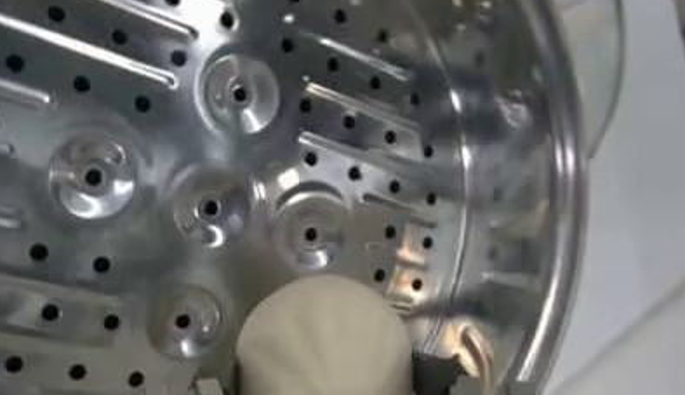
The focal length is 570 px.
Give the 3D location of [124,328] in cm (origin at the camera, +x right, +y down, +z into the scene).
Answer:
(-9.3, 5.5, 23.5)

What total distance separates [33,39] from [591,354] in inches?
22.28

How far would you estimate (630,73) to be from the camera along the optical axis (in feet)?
1.930

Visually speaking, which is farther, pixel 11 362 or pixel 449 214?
pixel 449 214

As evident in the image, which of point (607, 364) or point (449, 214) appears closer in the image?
point (449, 214)

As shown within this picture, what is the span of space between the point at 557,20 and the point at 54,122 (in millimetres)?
205

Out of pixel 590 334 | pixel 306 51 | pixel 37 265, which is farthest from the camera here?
pixel 590 334

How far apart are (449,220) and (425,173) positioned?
0.029 metres

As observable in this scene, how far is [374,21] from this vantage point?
0.286 meters

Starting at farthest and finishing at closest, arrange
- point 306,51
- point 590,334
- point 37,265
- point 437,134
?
point 590,334 > point 437,134 > point 306,51 > point 37,265

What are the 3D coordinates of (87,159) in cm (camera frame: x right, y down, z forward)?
(-10.2, -1.5, 22.5)

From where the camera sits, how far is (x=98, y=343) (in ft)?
0.756

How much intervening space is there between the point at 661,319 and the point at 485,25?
488 millimetres

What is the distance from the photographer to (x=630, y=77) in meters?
0.588

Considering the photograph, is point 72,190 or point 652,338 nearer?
point 72,190

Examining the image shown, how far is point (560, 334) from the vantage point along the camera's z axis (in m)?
0.257

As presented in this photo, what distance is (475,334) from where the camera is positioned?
0.287m

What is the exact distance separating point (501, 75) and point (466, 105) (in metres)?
0.030

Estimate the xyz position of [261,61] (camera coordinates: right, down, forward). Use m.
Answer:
(-0.037, -0.060, 0.259)

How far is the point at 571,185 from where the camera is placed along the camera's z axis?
0.841 ft

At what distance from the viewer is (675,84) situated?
622mm

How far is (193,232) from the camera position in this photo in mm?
247

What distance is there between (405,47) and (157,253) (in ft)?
0.517
